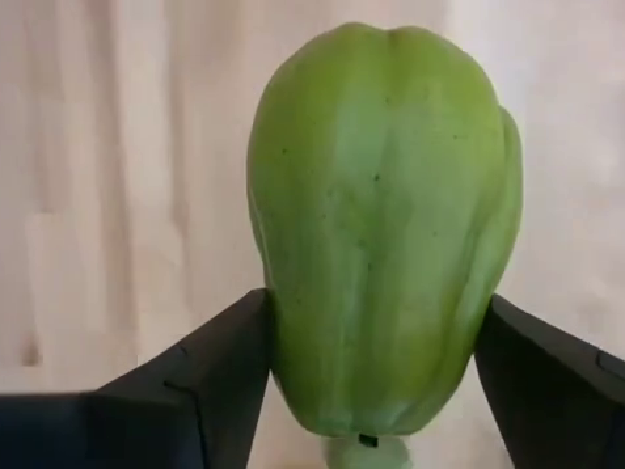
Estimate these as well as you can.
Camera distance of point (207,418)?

around 6.3 centimeters

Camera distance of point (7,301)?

around 37.5 centimeters

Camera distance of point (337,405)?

around 9.0 centimeters

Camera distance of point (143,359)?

around 35.5 centimeters

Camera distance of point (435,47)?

around 9.0 centimeters

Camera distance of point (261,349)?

around 8.8 centimeters

